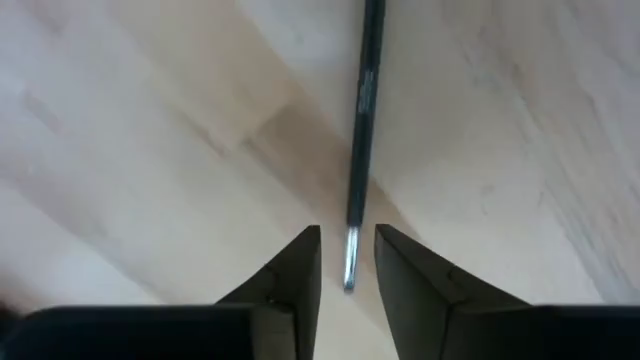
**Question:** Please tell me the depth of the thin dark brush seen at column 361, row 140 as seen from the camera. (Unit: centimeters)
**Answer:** 10.2 cm

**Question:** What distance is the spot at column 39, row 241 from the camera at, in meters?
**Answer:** 0.150 m

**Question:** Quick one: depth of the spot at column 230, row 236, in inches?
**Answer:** 5.2 in

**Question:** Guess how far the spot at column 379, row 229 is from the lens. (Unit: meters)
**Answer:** 0.103 m

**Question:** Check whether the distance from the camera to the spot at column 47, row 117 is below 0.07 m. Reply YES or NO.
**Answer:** NO

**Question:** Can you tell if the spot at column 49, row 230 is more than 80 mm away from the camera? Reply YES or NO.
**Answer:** YES

